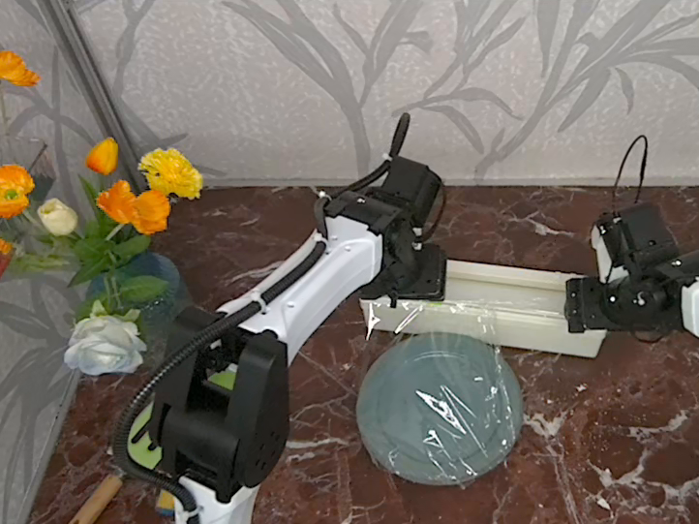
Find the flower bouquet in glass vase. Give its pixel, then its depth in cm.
(111, 252), 85.4 cm
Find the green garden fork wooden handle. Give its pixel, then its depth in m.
(102, 495), 0.870 m
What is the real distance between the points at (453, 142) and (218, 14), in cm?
41.9
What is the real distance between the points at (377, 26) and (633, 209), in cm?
50.0
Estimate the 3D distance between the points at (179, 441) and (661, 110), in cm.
90.8
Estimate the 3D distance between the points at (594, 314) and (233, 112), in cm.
67.5
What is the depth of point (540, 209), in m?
1.20
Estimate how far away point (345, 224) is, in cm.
68.9
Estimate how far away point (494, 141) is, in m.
1.21
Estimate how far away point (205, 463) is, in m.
0.55
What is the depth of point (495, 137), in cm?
120.9
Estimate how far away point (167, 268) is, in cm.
97.8
